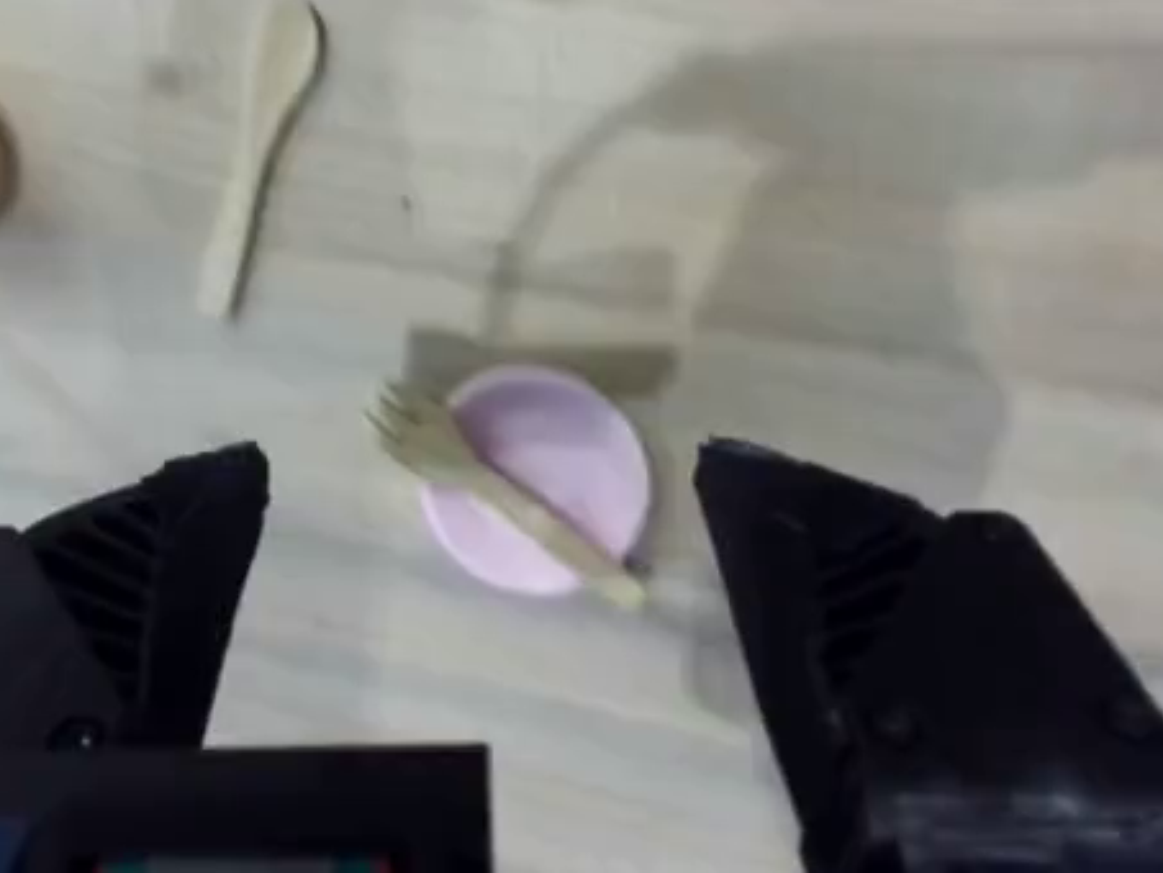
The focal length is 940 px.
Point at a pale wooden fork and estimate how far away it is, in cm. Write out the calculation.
Location: (424, 445)
Edges: (378, 405), (624, 569)
Size in pixels = √((624 - 378)² + (569 - 405)²) = 296 px
Real size ≈ 10.3 cm
Depth = focal length × real size / size in pixels = 940 × 10.3 / 296 = 32.7 cm
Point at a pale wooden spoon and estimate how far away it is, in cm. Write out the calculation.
Location: (288, 50)
Edges: (198, 300), (306, 1)
Size in pixels = √((306 - 198)² + (300 - 1)²) = 318 px
Real size ≈ 10.9 cm
Depth = focal length × real size / size in pixels = 940 × 10.9 / 318 = 32.2 cm
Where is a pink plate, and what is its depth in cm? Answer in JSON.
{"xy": [555, 437], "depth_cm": 32.0}
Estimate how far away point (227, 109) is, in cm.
32.2
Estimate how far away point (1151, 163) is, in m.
0.27
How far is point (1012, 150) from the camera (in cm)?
27.8
